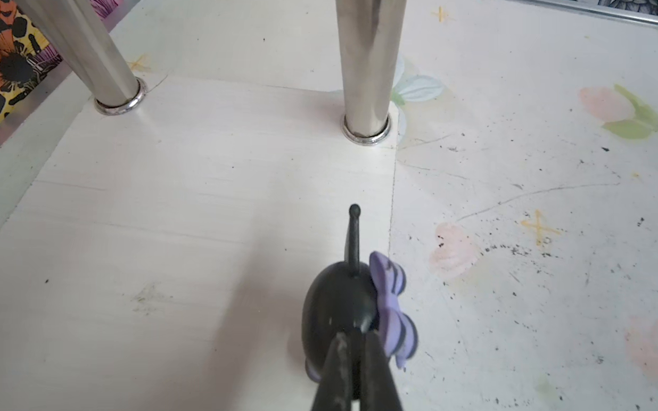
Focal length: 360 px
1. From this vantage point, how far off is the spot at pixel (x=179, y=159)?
The camera is 21.2 cm from the spot at pixel (x=179, y=159).
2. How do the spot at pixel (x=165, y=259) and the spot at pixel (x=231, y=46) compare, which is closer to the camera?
The nearer one is the spot at pixel (x=165, y=259).
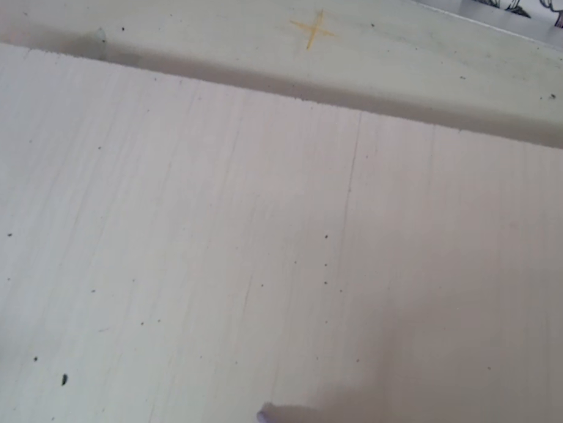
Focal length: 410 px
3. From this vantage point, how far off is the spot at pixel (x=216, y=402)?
The camera is 15.0 cm from the spot at pixel (x=216, y=402).
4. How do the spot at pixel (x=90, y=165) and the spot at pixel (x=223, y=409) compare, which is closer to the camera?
The nearer one is the spot at pixel (x=223, y=409).
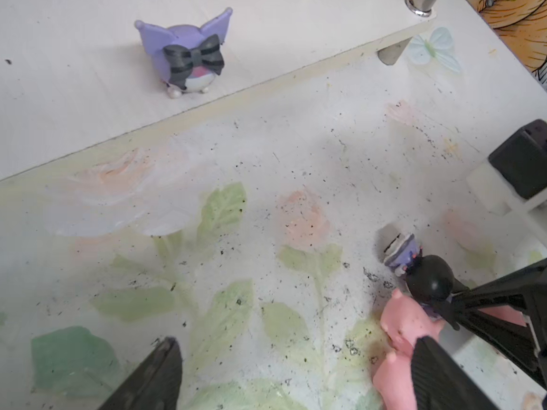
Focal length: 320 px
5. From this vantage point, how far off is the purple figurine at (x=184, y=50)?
The camera is 15.9 cm from the purple figurine at (x=184, y=50).
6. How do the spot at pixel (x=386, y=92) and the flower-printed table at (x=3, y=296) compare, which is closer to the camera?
The nearer one is the flower-printed table at (x=3, y=296).
